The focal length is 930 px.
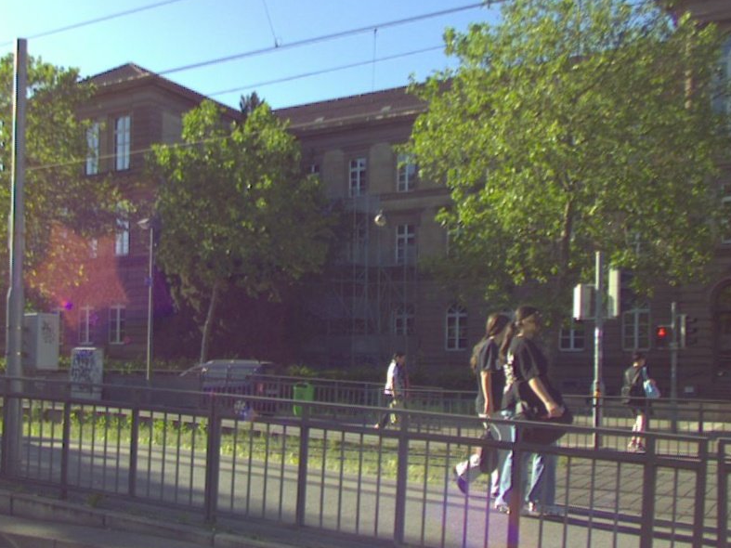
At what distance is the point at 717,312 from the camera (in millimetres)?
47287

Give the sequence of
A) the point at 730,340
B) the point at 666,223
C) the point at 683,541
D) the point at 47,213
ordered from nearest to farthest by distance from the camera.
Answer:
the point at 683,541, the point at 666,223, the point at 47,213, the point at 730,340

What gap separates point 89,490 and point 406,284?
4923 cm

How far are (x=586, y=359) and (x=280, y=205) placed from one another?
2696 centimetres

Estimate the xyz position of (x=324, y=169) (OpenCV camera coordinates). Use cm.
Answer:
(-275, -636, 5965)

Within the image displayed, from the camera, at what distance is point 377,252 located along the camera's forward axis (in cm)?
5754

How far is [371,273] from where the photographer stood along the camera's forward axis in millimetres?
56514

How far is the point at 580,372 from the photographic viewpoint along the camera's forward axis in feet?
171

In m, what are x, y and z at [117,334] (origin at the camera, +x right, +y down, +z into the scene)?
(-13.18, 3.09, 48.19)

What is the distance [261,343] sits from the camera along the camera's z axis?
147 feet

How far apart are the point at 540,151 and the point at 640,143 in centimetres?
325

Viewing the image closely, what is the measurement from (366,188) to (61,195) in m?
25.1

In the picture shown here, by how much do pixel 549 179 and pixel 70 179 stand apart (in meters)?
24.8

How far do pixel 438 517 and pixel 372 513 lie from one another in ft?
1.75

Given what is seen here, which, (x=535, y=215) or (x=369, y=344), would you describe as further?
(x=369, y=344)

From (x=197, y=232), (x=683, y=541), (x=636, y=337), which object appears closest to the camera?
(x=683, y=541)

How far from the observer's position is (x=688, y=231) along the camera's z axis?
27.6 meters

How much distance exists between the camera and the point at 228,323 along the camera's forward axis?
1788 inches

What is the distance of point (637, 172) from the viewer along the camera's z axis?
80.0ft

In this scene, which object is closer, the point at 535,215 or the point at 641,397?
the point at 641,397

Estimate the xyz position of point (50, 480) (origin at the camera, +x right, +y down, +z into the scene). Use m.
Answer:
(-2.87, 1.84, 8.09)

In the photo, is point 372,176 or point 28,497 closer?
point 28,497

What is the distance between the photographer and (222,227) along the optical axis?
3560 cm
